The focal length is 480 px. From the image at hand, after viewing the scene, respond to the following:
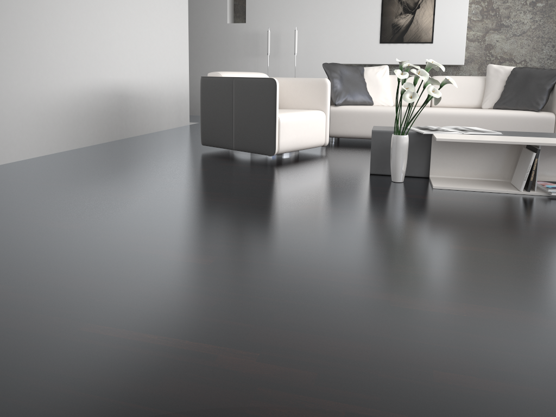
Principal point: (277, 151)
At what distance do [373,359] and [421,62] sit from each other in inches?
247

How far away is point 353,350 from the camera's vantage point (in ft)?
3.93

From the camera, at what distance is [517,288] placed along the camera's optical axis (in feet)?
5.15

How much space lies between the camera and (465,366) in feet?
3.73

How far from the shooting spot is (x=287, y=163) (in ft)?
12.3

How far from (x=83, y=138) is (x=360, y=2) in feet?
14.7

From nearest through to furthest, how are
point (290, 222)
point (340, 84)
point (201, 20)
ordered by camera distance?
point (290, 222) < point (340, 84) < point (201, 20)

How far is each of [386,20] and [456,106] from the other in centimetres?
233

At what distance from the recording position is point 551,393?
104 cm

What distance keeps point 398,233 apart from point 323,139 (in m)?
2.19

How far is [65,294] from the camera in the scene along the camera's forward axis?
1.47 meters

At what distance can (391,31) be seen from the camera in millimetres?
6937

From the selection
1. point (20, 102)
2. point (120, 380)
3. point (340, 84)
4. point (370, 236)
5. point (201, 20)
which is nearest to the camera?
point (120, 380)

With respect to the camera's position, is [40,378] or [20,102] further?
[20,102]

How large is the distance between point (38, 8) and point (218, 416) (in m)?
3.70

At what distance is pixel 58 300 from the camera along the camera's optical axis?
4.70 feet

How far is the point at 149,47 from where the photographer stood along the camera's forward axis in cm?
538

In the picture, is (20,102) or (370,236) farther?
(20,102)

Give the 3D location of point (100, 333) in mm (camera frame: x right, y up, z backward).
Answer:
(-466, -479, -1254)

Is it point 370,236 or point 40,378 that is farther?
point 370,236

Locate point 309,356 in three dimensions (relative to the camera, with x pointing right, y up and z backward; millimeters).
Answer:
(78, -501, -1167)

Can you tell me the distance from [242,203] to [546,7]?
20.0ft

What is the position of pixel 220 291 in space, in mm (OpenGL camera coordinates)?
(-182, -443, -1507)
